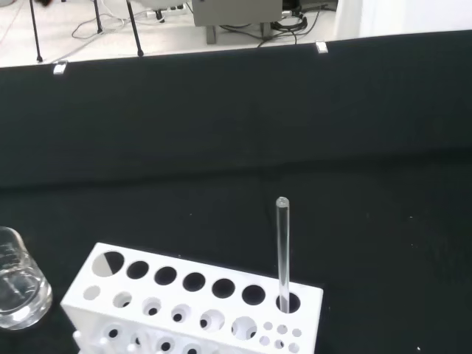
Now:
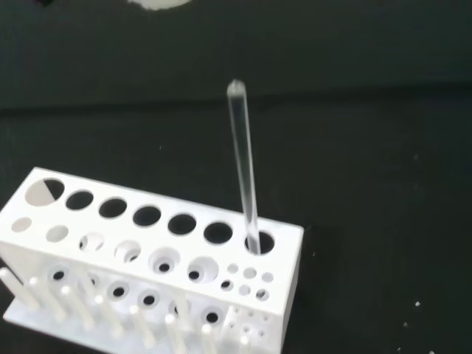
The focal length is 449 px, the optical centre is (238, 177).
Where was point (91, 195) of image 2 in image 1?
[147, 265]
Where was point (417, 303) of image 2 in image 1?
[420, 349]
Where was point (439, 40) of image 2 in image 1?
[426, 110]
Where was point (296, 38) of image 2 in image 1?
[302, 112]
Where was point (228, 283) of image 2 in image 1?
[265, 338]
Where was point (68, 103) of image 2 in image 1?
[109, 176]
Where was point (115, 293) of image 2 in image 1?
[162, 347]
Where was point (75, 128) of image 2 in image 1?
[116, 199]
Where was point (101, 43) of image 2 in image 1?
[132, 120]
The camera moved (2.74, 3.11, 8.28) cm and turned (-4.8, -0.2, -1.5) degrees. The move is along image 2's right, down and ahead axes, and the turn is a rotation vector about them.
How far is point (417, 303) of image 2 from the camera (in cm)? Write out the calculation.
Match in image 1: (420, 349)
Lens distortion: small
With the camera's turn undone = (420, 349) rotated by (4.8, 0.2, 1.5) degrees = (413, 312)
Parallax in y = 312 − 303 = 9 px, too small to triangulate
Estimated depth ≈ 38.3 cm
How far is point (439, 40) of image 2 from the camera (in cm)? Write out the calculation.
Match in image 1: (426, 110)
Lens distortion: small
With the camera's turn undone = (426, 110) rotated by (4.8, 0.2, 1.5) degrees = (433, 76)
Parallax in y = 76 − 40 = 36 px
Pixels from centre = 76 − 177 = -101 px
Depth = (focal length × move down − pixels from centre × move ahead) ÷ parallax = (449 × 3.11 − (-101) × 8.28) ÷ 36 = (1396.39 − (-836.28)) ÷ 36 = 2232.67 ÷ 36 = 62.0 cm
